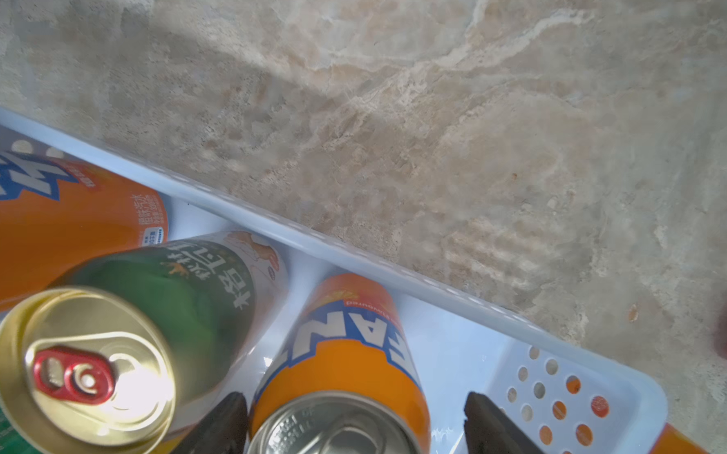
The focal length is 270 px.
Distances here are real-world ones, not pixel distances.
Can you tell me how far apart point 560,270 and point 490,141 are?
94 mm

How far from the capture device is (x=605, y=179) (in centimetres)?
18.5

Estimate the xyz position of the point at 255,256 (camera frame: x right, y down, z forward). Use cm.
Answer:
(-5.9, 1.5, 14.6)

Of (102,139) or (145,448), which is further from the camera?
(102,139)

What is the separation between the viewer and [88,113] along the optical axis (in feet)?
0.613

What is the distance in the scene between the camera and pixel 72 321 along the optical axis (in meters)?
0.076

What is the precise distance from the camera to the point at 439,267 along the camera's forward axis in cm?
19.0

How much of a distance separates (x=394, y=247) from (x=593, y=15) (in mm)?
176

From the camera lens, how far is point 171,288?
87 mm

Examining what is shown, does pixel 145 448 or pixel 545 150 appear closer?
pixel 145 448

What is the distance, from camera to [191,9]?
0.181m

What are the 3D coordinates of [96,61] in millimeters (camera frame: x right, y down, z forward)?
(-177, -102, 184)

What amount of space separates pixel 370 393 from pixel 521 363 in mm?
144

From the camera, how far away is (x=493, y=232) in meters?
0.188

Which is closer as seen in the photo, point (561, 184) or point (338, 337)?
point (338, 337)

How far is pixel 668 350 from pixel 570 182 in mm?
131

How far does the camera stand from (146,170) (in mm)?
105

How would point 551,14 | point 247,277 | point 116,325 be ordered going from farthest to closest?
point 551,14
point 247,277
point 116,325

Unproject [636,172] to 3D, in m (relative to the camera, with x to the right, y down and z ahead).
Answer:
(0.174, -0.032, 0.184)

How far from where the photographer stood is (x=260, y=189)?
18.9 centimetres

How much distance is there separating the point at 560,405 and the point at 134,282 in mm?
196

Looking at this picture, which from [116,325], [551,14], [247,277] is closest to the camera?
[116,325]

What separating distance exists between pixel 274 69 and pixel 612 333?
28.3 centimetres
